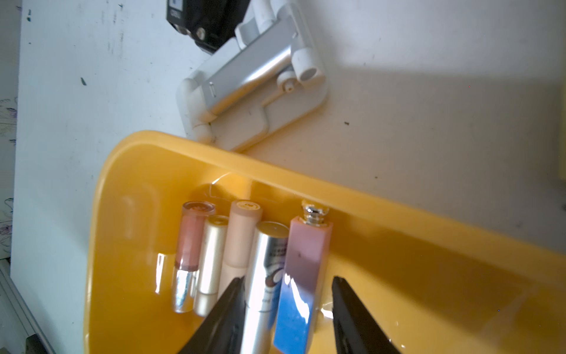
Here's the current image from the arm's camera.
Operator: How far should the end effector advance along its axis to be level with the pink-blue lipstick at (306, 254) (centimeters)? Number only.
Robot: 1.1
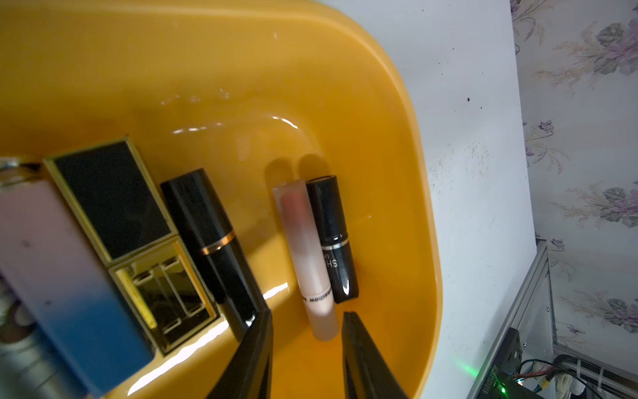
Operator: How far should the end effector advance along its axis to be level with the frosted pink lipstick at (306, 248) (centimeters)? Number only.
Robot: 3.9
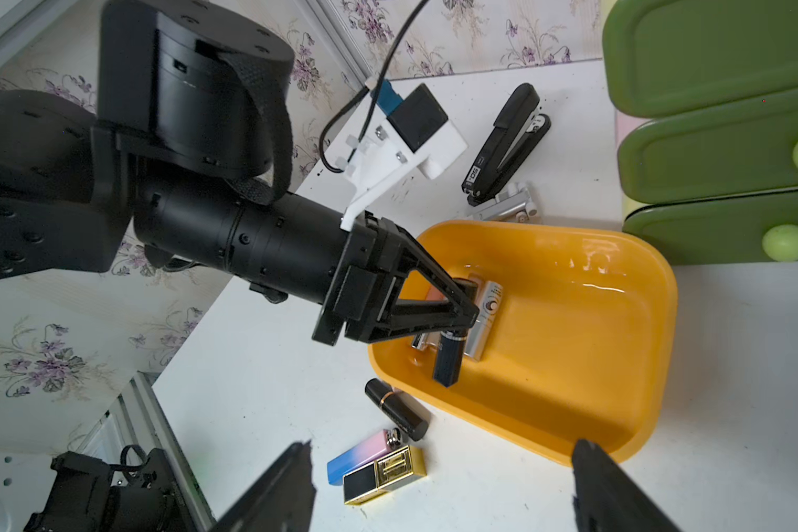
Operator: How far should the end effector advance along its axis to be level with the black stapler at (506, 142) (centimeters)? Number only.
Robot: 38.7
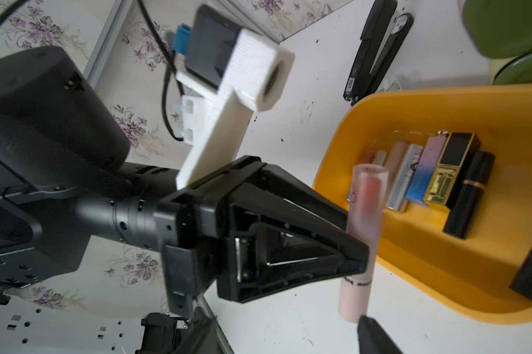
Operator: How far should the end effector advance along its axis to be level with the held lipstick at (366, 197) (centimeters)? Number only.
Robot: 5.9
